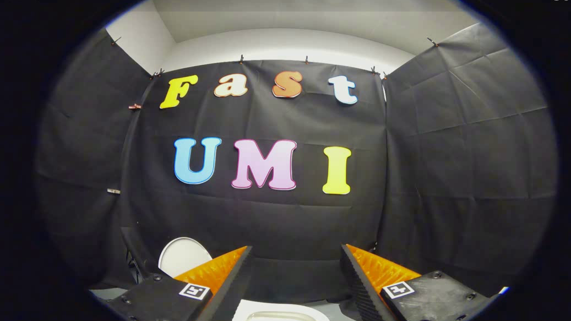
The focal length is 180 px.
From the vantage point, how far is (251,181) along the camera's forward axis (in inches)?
38.28

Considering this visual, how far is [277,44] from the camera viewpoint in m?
1.35

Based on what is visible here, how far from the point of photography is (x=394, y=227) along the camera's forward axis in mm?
847

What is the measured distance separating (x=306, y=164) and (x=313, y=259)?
0.63 meters

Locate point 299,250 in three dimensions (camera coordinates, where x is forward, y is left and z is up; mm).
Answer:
(877, -71, -569)

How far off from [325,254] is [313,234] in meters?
0.16

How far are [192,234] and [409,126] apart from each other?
1.49 meters

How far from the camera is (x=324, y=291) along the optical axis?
2.713 feet

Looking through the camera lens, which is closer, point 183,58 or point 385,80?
point 385,80

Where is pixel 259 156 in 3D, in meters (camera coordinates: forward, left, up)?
(1.012, 0.147, 0.026)

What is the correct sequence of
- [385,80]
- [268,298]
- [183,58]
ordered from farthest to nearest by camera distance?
[183,58]
[385,80]
[268,298]

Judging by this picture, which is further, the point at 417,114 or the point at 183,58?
the point at 183,58

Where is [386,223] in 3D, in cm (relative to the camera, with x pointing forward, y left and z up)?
(91.7, -61.8, -43.6)

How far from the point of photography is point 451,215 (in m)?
0.51

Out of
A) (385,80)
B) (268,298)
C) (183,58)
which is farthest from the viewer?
(183,58)

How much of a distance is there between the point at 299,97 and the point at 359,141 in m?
0.51

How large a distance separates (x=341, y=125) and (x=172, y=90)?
1.33m

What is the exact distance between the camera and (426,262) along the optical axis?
53.4 cm

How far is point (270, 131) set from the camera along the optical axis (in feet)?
3.46

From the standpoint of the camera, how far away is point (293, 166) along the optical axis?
100.1 centimetres

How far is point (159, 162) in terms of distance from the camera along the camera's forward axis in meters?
0.98

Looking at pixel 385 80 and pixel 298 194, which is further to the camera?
pixel 385 80

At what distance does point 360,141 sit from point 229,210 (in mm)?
904
